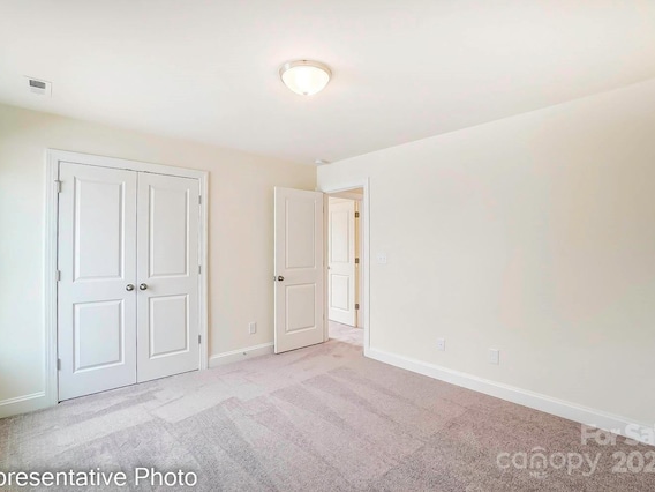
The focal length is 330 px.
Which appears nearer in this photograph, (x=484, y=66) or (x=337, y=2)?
(x=337, y=2)

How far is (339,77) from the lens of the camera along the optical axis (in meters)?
2.19

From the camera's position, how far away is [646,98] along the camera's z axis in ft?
7.21

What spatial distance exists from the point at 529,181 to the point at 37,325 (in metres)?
4.24

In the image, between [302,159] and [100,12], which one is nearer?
[100,12]

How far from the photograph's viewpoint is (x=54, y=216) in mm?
2776

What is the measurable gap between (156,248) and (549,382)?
373 cm

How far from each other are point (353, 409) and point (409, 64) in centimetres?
255

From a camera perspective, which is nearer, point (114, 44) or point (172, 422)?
point (114, 44)

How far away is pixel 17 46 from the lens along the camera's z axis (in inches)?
73.6

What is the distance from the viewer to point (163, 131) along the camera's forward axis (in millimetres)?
3204

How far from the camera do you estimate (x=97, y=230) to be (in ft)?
9.78

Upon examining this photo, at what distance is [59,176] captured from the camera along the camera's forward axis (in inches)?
110

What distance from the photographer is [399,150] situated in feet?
12.0

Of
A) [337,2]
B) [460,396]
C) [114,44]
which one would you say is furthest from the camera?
[460,396]

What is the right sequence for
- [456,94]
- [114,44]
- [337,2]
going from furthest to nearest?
[456,94] → [114,44] → [337,2]

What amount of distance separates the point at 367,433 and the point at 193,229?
8.51 ft

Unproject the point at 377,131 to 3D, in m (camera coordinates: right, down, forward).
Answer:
(0.49, -1.12, 3.19)

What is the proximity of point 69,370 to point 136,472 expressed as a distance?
1457 mm

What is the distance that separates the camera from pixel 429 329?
11.1ft

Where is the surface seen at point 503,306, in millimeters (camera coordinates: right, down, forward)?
(1553, 533, 2873)

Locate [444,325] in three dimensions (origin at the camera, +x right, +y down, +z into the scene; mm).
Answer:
(1174, 790, 3268)

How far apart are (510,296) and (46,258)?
12.9 ft
